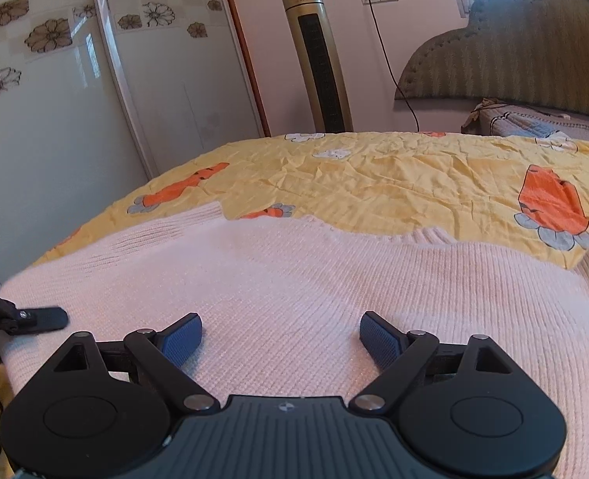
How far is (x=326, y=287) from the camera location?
0.581 ft

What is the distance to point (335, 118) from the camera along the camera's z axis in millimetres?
870

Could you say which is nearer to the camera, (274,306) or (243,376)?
(243,376)

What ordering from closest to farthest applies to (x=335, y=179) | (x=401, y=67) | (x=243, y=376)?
1. (x=243, y=376)
2. (x=335, y=179)
3. (x=401, y=67)

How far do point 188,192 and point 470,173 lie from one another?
1.385 feet

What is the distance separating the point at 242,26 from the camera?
120.9cm

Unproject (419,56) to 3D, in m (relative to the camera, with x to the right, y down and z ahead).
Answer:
(0.527, -0.769, 0.961)

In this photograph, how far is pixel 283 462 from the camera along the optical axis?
40 millimetres

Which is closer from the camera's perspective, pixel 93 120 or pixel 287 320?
pixel 287 320

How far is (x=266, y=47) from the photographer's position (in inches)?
48.90

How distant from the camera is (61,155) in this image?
25.46 inches

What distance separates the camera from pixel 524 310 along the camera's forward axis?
11.9 centimetres

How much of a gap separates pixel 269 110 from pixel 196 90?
1.564ft

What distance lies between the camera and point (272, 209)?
33.5 centimetres

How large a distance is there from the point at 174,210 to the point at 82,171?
1.986 feet

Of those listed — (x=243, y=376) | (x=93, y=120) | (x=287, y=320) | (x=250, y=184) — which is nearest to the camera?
(x=243, y=376)

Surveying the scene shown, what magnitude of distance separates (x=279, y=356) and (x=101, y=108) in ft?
3.27

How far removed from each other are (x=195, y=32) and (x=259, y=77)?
0.45 metres

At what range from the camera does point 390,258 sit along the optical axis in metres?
0.19

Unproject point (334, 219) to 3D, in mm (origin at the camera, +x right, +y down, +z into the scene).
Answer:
(40, -20, 286)

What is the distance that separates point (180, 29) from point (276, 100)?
24.91 inches

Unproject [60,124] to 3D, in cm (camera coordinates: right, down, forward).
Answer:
(-70.8, -36.1, 62.2)

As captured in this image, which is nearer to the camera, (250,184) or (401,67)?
(250,184)
